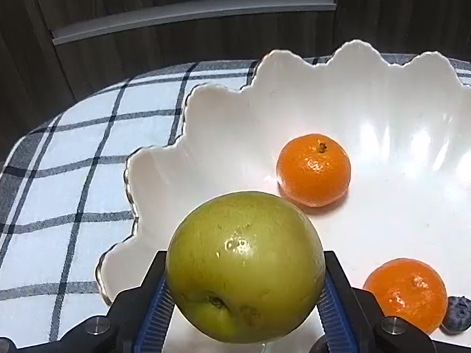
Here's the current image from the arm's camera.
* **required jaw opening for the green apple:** 4.5 centimeters.
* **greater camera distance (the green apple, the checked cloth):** The checked cloth.
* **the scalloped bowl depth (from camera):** 21.7 centimeters.
